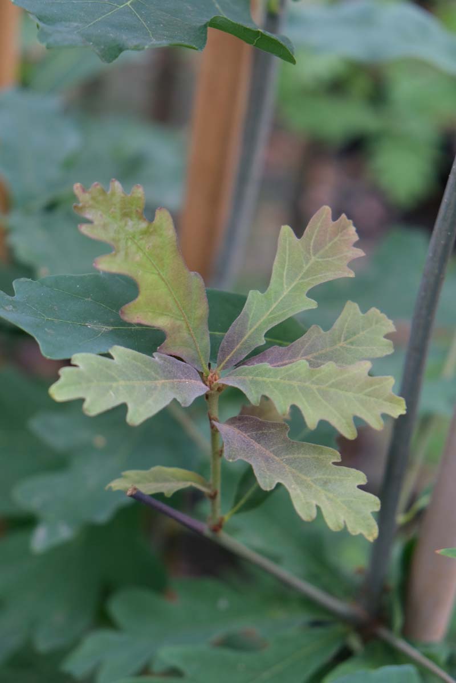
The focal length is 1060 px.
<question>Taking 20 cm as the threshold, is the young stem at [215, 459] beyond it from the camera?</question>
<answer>yes</answer>
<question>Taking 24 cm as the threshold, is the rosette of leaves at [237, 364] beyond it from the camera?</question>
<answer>yes</answer>
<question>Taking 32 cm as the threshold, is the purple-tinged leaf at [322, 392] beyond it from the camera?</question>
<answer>yes</answer>
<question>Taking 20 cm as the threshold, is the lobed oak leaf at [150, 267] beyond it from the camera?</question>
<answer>yes</answer>
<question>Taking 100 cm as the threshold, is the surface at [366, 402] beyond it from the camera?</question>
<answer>no</answer>
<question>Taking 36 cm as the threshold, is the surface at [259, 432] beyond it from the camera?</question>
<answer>yes</answer>
